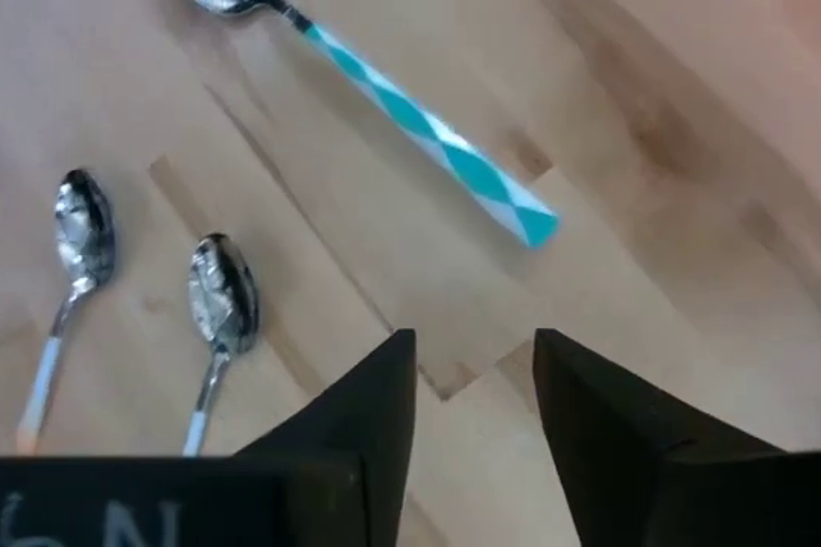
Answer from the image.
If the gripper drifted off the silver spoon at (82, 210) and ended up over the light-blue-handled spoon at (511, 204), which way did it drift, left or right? Right.
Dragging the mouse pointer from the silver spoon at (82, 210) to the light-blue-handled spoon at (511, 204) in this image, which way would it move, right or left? Right.
